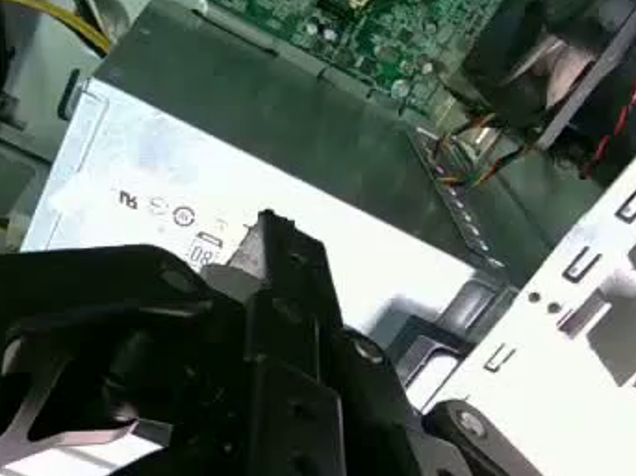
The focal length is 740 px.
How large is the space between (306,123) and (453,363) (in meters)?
0.103

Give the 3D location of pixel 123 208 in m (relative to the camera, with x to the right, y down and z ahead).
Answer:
(-0.059, -0.009, 0.218)

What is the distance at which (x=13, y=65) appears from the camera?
0.345 meters

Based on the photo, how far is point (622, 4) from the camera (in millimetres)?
211

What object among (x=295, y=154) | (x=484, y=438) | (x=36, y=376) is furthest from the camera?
(x=295, y=154)

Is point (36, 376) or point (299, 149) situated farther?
point (299, 149)

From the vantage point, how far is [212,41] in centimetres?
31.0

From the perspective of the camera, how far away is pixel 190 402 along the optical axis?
0.367ft

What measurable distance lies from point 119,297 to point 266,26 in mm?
257

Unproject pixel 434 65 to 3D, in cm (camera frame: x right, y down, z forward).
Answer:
(5.2, -7.8, 35.2)

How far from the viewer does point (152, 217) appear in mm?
220

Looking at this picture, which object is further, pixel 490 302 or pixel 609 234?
pixel 490 302

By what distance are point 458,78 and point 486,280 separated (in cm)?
11.3

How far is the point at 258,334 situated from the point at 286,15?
0.832 feet

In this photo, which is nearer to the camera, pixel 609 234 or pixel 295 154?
pixel 609 234

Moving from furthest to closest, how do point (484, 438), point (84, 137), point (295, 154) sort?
point (295, 154), point (84, 137), point (484, 438)

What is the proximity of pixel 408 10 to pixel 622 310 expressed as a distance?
20.7 cm

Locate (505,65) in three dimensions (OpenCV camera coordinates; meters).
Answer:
(0.063, -0.058, 0.266)

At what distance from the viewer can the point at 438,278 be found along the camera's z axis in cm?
23.5

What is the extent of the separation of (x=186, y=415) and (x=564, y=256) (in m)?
0.143

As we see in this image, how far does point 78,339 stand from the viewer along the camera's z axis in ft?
0.325

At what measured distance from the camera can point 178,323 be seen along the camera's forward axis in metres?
0.112

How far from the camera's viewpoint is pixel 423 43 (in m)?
0.347
